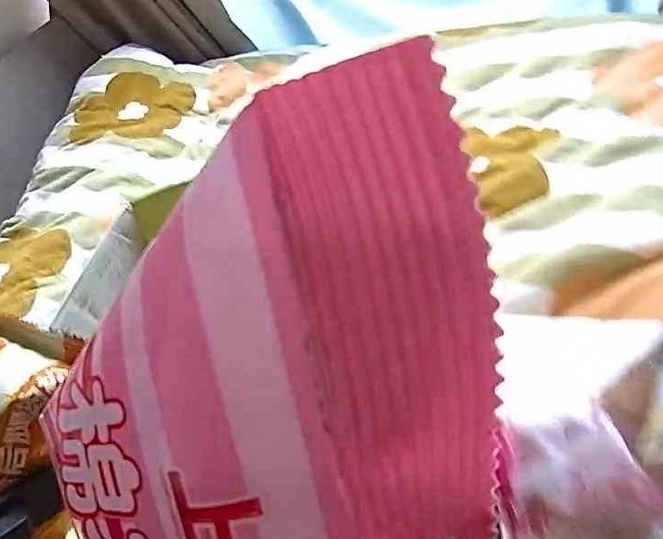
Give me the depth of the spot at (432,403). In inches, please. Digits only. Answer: 2.6
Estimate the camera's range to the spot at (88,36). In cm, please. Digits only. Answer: 148.1
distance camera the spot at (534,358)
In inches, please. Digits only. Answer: 14.5
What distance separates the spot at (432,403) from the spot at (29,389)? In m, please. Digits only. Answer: 0.151
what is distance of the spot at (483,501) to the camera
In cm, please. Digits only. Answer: 6.7
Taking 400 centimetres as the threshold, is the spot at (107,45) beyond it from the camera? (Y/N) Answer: N.
